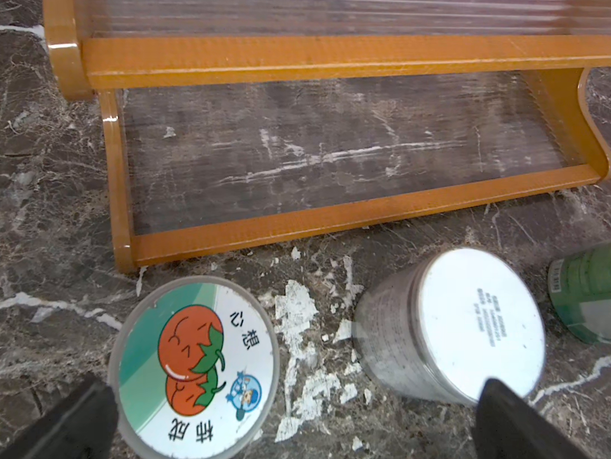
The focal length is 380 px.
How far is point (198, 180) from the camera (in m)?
0.312
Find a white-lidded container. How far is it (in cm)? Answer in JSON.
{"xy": [447, 328], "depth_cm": 21.2}
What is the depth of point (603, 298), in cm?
31.0
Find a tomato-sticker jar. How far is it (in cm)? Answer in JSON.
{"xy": [194, 359], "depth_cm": 18.6}
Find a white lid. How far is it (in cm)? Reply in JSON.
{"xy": [481, 323], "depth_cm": 21.8}
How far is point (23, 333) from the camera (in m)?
0.244
